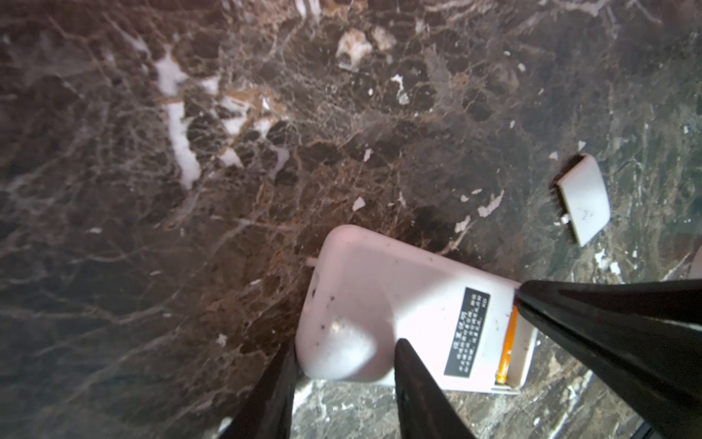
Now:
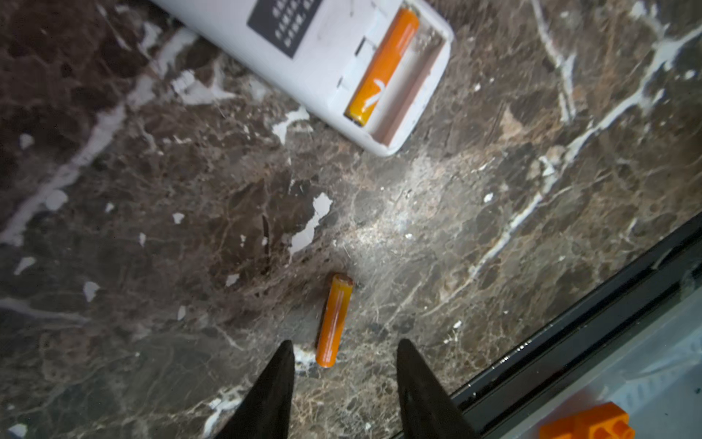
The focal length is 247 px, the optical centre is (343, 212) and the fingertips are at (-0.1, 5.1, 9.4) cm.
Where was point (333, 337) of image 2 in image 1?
out of view
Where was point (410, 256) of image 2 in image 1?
out of view
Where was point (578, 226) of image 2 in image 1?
[586, 434]
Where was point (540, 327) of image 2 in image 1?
out of view
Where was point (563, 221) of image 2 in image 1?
[578, 432]
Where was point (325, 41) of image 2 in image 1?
[486, 355]
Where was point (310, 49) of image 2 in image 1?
[478, 365]
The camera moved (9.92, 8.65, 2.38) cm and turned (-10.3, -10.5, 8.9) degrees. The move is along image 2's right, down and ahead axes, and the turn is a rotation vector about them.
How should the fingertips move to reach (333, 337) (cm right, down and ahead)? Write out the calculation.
In image 1: out of view, so can't triangulate
Depth by eye ≈ 12.0 cm
Right of the camera ≈ -0.5 cm
Down from the camera ≈ 5.7 cm
From the fingertips = (right, down, depth) − fingertips = (-0.5, 5.7, 12.0) − (-0.1, 5.1, 9.4) = (-0.4, 0.6, 2.6) cm
Between the fingers? no
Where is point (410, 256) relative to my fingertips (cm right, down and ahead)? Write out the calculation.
In image 1: out of view, so can't triangulate
Depth by eye ≈ 13.1 cm
Right of the camera = (x − centre x) × depth / focal length = (410 − 343) × 13.1 / 247 = 3.6 cm
Down from the camera = (y − centre y) × depth / focal length = (256 − 212) × 13.1 / 247 = 2.3 cm
From the fingertips = (right, down, depth) − fingertips = (3.6, 2.3, 13.1) − (-0.1, 5.1, 9.4) = (3.7, -2.8, 3.7) cm
Between the fingers? no
